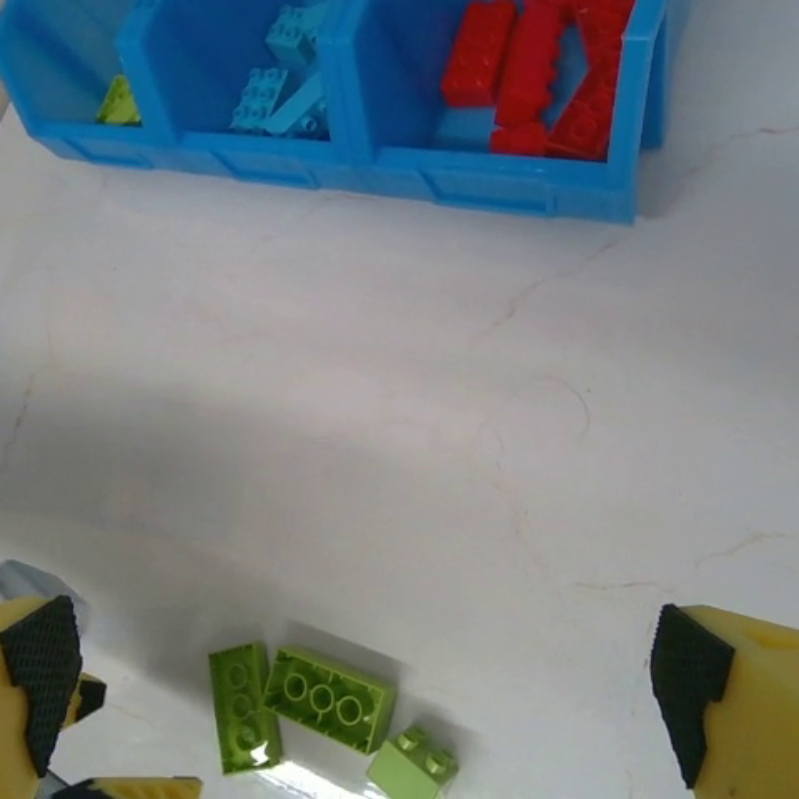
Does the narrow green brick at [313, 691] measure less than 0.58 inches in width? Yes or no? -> No
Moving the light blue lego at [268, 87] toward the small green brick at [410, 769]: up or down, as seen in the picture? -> Down
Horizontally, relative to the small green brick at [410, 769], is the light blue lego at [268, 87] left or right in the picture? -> Left
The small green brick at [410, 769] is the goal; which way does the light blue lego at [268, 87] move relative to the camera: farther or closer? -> Closer
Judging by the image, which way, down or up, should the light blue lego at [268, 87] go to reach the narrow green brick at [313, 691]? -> Down
